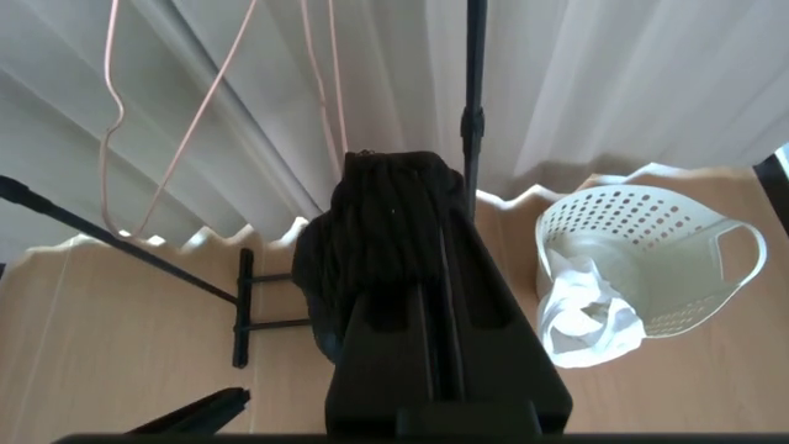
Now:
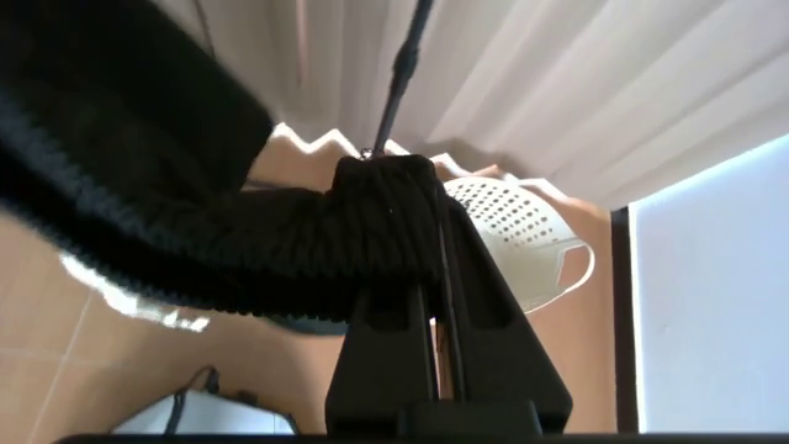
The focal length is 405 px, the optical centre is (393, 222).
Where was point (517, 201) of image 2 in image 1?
[633, 200]
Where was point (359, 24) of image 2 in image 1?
[409, 96]
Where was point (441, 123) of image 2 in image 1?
[523, 155]
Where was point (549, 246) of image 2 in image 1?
[693, 236]
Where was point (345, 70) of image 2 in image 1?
[410, 140]
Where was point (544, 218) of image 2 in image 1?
[674, 208]
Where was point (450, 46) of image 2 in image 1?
[503, 79]
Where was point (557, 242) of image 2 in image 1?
[702, 229]
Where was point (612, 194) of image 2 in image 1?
[745, 150]
